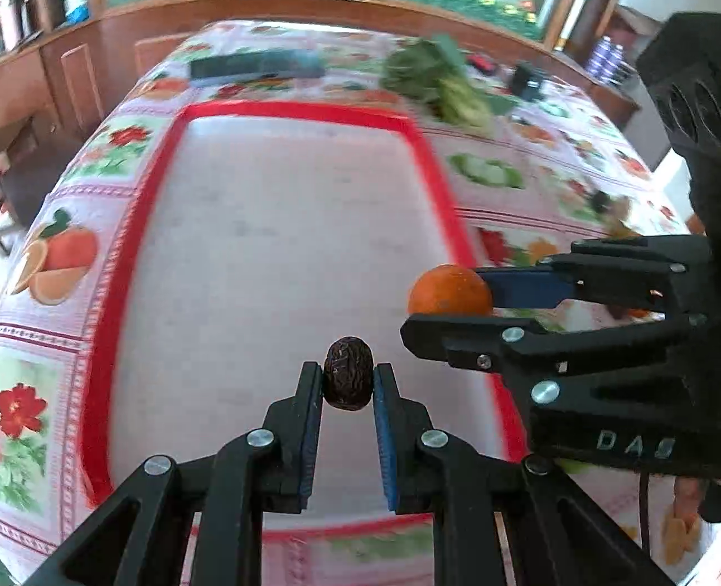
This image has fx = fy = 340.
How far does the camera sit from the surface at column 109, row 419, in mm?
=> The surface at column 109, row 419 sits about 126 mm away.
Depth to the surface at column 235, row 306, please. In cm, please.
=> 18.1 cm from the camera.
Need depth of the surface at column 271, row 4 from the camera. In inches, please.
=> Maybe 32.0 in.
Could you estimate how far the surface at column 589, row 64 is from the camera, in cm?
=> 103.0 cm, roughly.
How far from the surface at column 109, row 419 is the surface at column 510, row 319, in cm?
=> About 17.9 cm.
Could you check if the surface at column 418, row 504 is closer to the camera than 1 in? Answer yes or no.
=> No.
